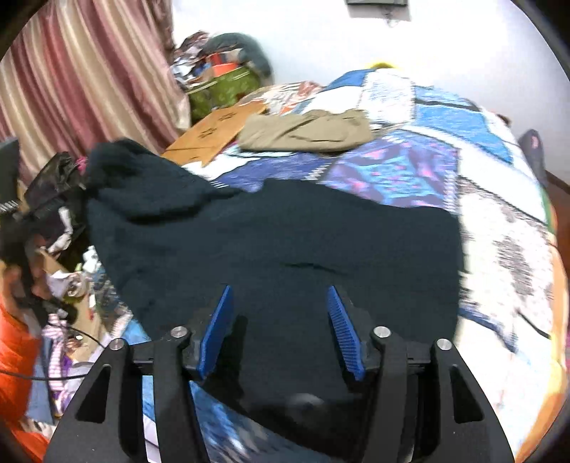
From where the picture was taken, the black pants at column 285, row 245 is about 19.1 centimetres away.
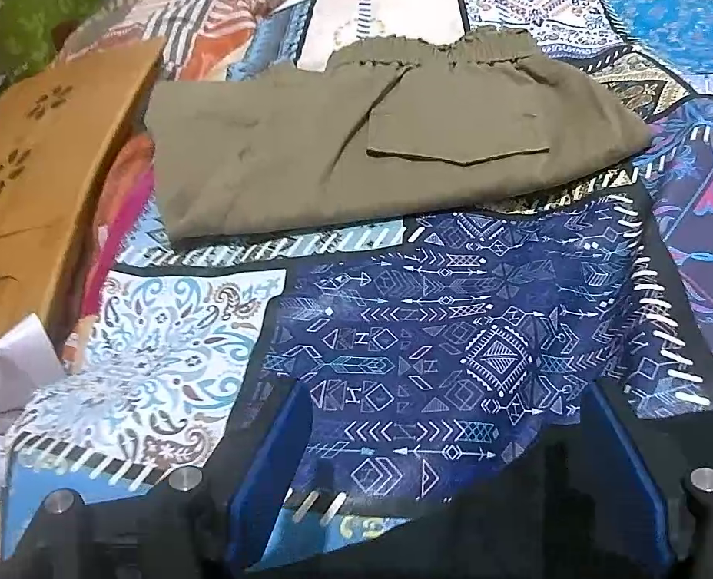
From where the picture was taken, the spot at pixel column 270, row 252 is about 28.1 centimetres away.
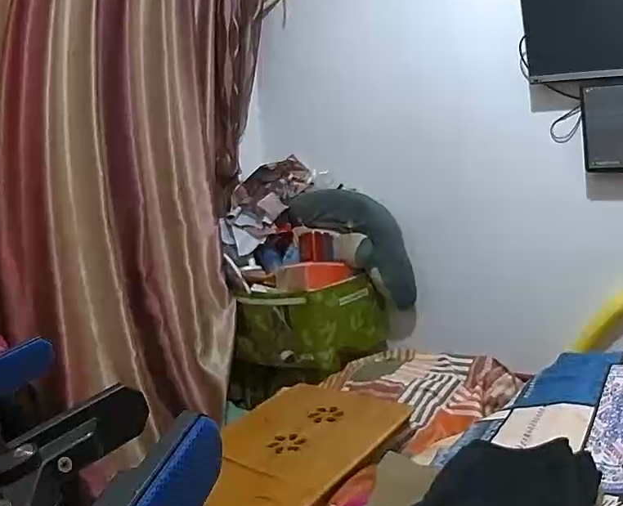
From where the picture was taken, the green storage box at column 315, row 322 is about 182.0 centimetres away.
